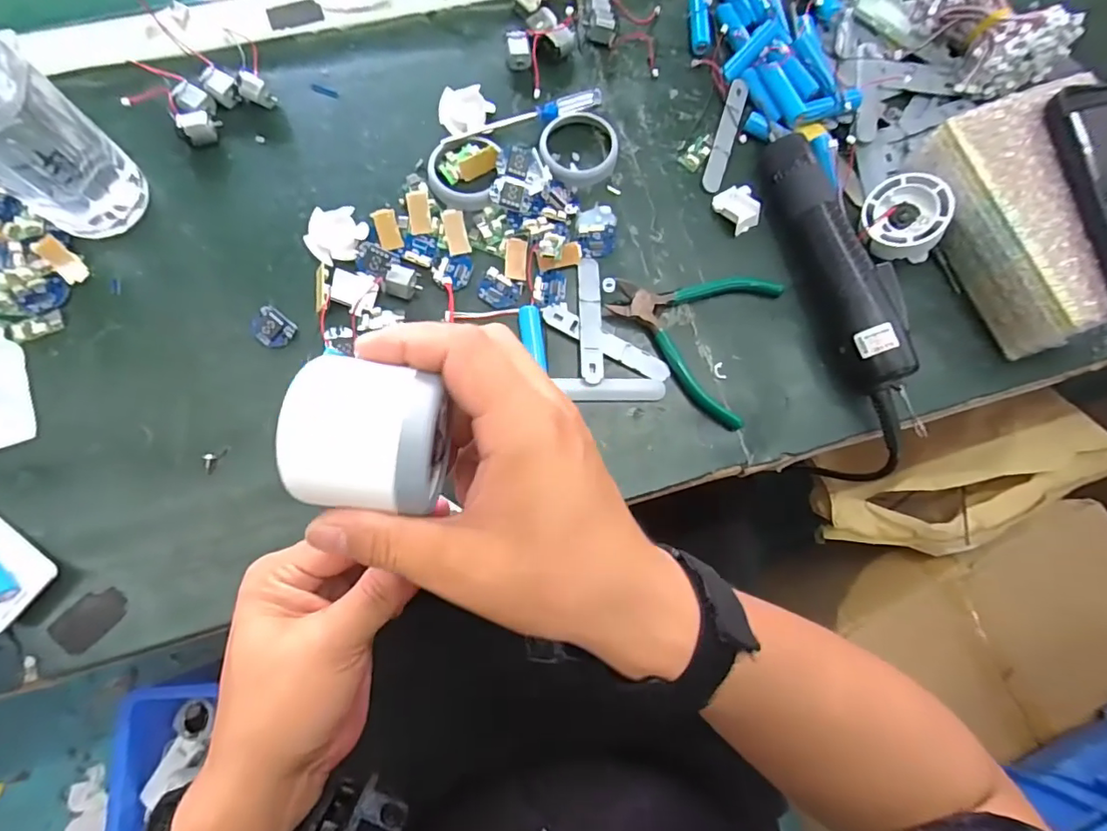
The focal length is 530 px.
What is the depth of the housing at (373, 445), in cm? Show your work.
Opposite edges: (275, 435), (448, 435)
Real size across the view ≈ 6.8 cm
Size in pixels = 448 - 275 = 173 px
Depth = focal length * real size / size in pixels = 530 * 6.8 / 173 = 20.8 cm
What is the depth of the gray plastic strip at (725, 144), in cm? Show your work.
Opposite edges: (742, 80), (707, 193)
Real size across the view ≈ 9.1 cm
Size in pixels = sqrt((742 - 707)^2 + (193 - 80)^2) = 118 px
Depth = focal length * real size / size in pixels = 530 * 9.1 / 118 = 40.9 cm
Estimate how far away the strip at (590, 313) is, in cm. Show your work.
Opposite edges: (587, 256), (592, 385)
Real size across the view ≈ 8.9 cm
Size in pixels = sqrt((592 - 587)^2 + (385 - 256)^2) = 129 px
Depth = focal length * real size / size in pixels = 530 * 8.9 / 129 = 36.6 cm
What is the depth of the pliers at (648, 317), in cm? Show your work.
Opposite edges: (617, 289), (784, 289)
Real size across the view ≈ 11.5 cm
Size in pixels = 784 - 617 = 167 px
Depth = focal length * real size / size in pixels = 530 * 11.5 / 167 = 36.5 cm
